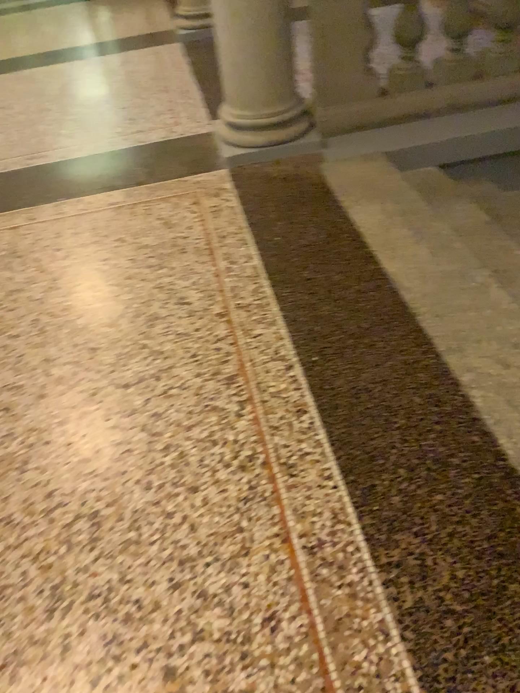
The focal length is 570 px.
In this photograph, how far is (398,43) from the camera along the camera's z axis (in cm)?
323

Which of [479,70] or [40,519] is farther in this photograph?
[479,70]

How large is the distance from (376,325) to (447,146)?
165 centimetres

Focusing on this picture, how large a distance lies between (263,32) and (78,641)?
107 inches

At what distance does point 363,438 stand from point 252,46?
211 cm

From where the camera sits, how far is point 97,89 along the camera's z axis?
459cm

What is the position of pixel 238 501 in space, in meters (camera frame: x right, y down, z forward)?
(-0.06, 0.45, 1.58)

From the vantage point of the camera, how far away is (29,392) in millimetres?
1993

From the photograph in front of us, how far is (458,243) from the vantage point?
2.42m

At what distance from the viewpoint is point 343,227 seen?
257 cm

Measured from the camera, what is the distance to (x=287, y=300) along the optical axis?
222 cm

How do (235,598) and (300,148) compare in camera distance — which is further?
(300,148)

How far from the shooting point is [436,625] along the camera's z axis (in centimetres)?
128

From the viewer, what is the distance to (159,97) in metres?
4.27

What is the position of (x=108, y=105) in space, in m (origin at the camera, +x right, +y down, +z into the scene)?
(-1.12, -1.73, 4.25)

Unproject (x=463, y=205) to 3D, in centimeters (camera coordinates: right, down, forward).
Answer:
(102, -67, 287)

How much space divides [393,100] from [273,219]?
46.9 inches

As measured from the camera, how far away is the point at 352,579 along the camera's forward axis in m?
1.38

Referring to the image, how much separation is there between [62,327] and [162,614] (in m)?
1.26

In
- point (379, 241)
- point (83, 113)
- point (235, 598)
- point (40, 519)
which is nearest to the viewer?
point (235, 598)

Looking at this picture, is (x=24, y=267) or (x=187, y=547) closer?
(x=187, y=547)

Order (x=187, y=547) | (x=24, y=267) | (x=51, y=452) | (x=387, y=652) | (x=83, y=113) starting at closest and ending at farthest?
(x=387, y=652) → (x=187, y=547) → (x=51, y=452) → (x=24, y=267) → (x=83, y=113)

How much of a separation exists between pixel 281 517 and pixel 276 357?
0.61 meters
